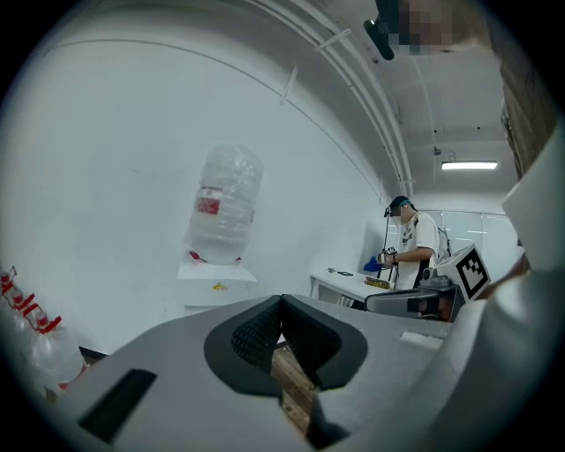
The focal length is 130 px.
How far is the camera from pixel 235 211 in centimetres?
49.2

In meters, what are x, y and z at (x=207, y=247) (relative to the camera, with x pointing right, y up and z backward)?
(-0.278, -0.083, -0.455)

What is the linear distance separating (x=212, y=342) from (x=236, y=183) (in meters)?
0.497

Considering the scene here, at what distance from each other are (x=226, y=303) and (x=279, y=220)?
61.9 cm

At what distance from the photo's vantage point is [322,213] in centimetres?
121.0

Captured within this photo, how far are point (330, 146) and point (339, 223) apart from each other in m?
0.856

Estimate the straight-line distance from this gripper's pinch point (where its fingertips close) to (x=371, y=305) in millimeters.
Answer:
150

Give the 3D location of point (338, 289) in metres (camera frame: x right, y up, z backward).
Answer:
(0.445, -0.501, -0.941)

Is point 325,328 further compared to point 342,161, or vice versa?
point 342,161

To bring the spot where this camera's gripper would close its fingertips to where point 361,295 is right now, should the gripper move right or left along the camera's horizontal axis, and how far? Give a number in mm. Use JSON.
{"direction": "right", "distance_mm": 551}

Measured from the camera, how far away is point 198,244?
45.1 centimetres

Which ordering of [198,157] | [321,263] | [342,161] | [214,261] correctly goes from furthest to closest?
[342,161]
[321,263]
[198,157]
[214,261]

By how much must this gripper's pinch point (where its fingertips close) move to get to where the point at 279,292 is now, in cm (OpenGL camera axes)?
(-2.6, -46.2, -84.5)

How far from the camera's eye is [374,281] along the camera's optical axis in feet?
3.320

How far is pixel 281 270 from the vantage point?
37.57 inches

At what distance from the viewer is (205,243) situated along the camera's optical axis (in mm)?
449

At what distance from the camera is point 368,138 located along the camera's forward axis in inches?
66.38

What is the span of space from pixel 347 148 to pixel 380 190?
5.147 ft

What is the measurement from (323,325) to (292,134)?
120.7 cm

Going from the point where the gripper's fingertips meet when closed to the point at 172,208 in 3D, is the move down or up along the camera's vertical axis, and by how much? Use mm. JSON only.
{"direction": "up", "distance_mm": 135}

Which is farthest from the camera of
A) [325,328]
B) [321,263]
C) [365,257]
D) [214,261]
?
[365,257]

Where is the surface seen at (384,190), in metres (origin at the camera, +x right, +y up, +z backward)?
(2.390, 0.819, -2.606)

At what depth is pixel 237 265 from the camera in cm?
57.4

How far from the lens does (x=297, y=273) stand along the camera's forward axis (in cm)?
105.4

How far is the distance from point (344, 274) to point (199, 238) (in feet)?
4.629

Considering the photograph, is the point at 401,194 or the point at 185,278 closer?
the point at 185,278

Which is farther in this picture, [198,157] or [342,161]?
[342,161]
